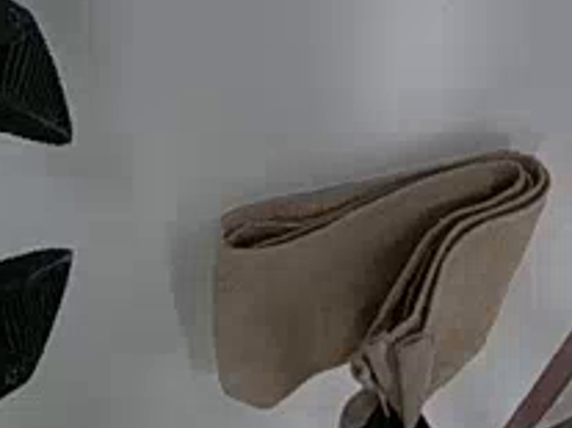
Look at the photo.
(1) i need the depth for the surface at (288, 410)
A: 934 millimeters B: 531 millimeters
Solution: B
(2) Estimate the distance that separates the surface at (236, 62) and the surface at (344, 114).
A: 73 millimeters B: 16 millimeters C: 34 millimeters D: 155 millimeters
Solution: A
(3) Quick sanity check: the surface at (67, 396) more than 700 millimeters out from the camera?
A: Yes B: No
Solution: B
